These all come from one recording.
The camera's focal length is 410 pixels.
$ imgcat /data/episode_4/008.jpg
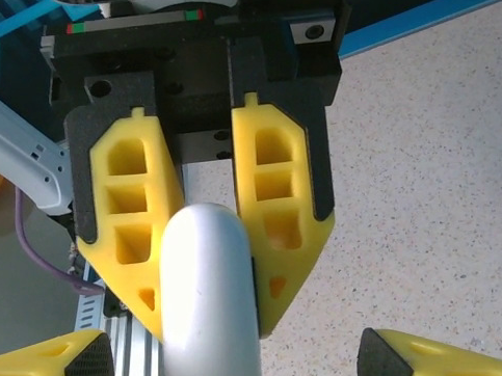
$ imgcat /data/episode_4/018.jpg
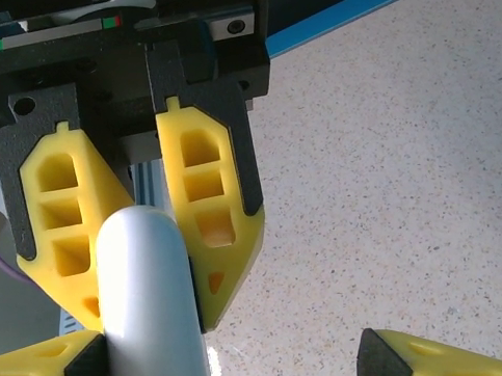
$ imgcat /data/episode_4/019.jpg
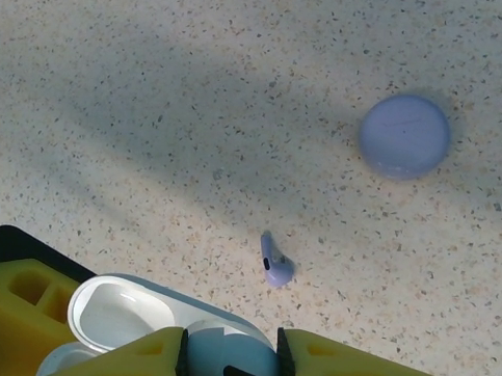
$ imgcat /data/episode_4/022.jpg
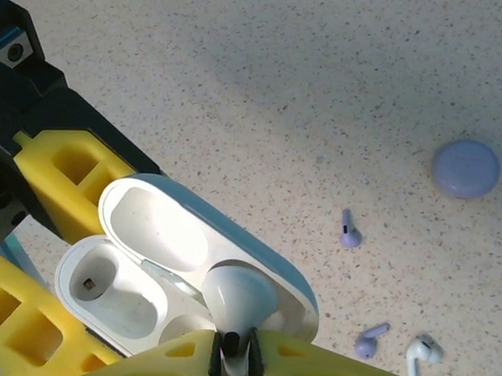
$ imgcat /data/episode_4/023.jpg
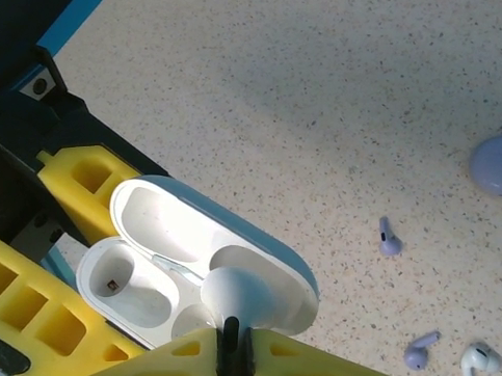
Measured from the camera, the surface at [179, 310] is 10.8 cm away.
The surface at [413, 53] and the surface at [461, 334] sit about 25.4 cm from each other.
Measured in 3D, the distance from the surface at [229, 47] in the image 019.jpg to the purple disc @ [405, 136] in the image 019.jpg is 13.9 cm.
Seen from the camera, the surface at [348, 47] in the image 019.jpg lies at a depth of 27.1 cm.
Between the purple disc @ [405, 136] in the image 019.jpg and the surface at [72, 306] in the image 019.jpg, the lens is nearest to the surface at [72, 306] in the image 019.jpg.
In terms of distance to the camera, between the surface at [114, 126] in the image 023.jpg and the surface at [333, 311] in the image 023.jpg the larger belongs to the surface at [114, 126] in the image 023.jpg.
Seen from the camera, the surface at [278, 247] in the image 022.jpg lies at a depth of 36.5 cm.
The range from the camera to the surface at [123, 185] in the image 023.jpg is 10.3 cm.
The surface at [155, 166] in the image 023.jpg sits 12.7 cm from the camera.
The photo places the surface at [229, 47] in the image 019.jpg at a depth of 29.4 cm.
